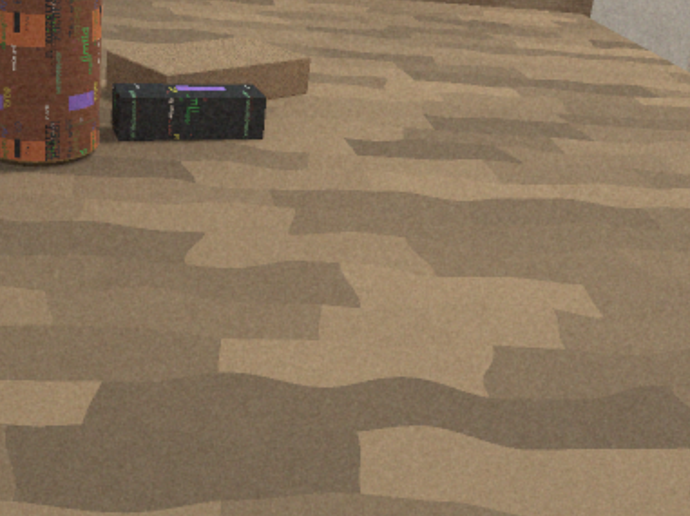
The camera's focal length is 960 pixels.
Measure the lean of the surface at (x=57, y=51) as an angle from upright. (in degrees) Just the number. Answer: 0
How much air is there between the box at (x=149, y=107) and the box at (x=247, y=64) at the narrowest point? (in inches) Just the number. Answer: 0.8
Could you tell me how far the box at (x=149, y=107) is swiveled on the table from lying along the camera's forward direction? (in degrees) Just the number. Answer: 67
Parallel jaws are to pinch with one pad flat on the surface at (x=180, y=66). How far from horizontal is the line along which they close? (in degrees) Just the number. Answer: 88
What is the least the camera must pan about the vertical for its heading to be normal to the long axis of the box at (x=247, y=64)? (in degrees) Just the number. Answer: 45
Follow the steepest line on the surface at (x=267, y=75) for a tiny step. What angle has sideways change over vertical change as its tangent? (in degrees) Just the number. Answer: 0
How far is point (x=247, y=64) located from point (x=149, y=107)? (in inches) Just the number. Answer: 4.8
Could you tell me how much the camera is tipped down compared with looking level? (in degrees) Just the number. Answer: 25
